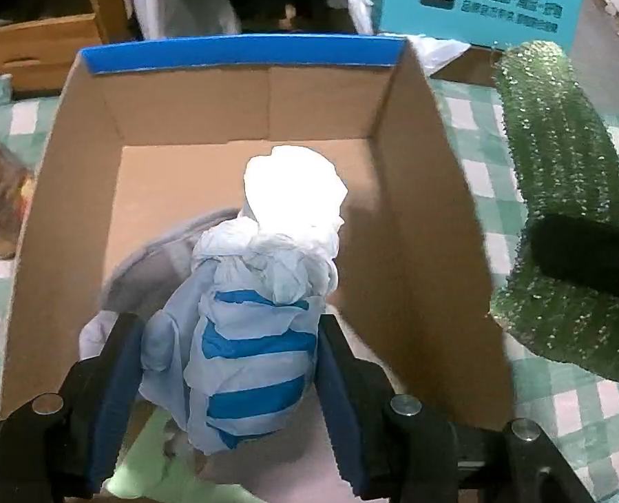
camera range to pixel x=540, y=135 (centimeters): 12
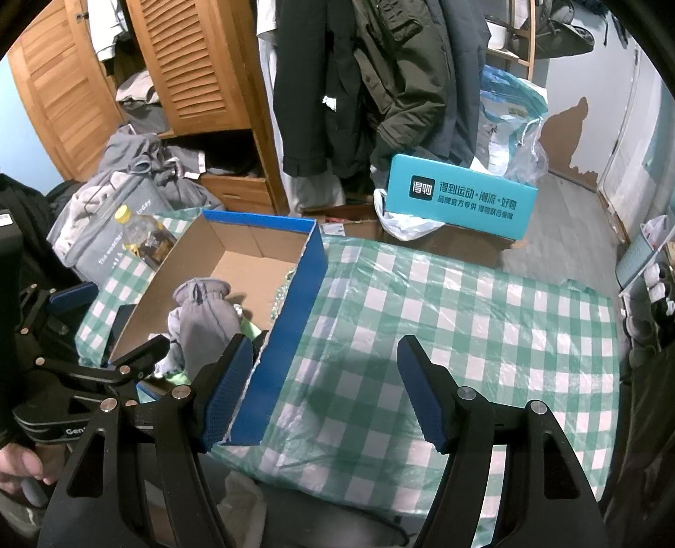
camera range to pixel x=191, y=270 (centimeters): 42
